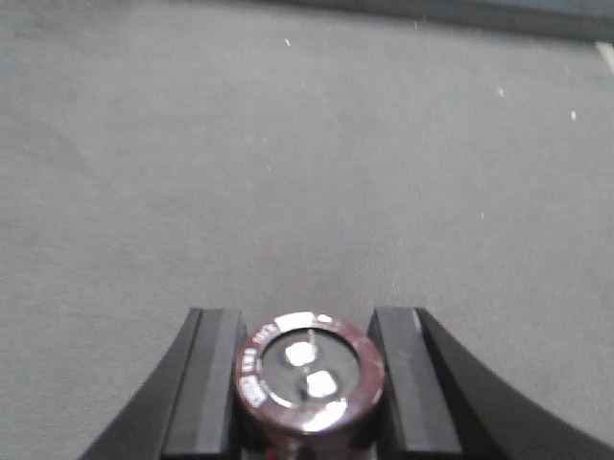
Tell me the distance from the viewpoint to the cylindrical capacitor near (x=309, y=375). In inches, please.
About 3.5 inches
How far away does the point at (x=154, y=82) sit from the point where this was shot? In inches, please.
About 23.3 inches
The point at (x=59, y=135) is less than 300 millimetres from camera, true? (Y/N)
N
